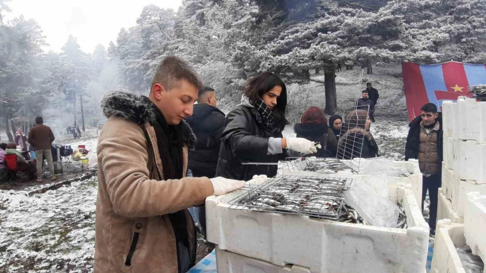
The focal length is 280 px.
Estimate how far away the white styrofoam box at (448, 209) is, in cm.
303.3
